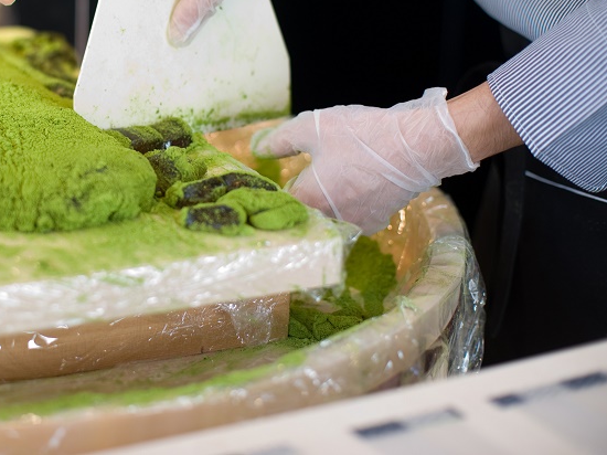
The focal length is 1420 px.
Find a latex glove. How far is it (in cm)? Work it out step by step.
Location: (370, 156)
Edges: (255, 154), (465, 147)
Apparent size = sqrt((465 - 255)^2 + (154 - 147)^2) = 210 px
Actual size ≈ 15.9 cm
Depth = focal length * actual size / apparent size = 1420 * 15.9 / 210 = 107.5 cm
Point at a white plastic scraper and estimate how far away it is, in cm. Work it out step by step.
Location: (188, 72)
Edges: (86, 48), (287, 65)
Apparent size = sqrt((287 - 86)^2 + (65 - 48)^2) = 202 px
Actual size ≈ 16.2 cm
Depth = focal length * actual size / apparent size = 1420 * 16.2 / 202 = 113.9 cm
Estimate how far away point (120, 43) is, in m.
1.109
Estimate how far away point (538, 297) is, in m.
1.218
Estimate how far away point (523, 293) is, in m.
1.234
